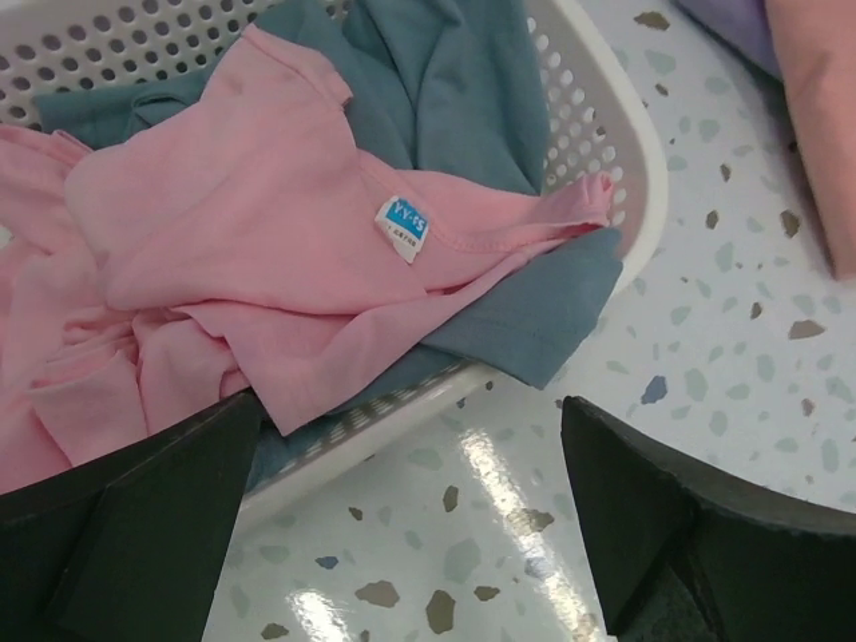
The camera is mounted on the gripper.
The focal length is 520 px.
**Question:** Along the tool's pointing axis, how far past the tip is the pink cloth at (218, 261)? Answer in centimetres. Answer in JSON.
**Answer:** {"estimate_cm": 7.4}

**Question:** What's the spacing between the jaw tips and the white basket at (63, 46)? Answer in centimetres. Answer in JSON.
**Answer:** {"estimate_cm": 24.0}

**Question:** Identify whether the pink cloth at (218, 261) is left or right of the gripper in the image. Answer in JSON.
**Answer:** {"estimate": "left"}

